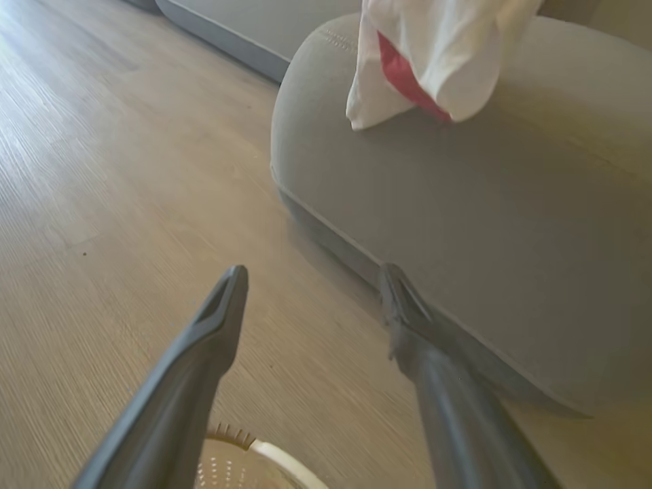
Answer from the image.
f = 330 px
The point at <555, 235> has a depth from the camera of 293mm.
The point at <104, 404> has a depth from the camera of 371mm.
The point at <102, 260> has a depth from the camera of 498mm.
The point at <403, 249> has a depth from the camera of 407mm.
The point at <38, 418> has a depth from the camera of 349mm.
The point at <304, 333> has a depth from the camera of 485mm.
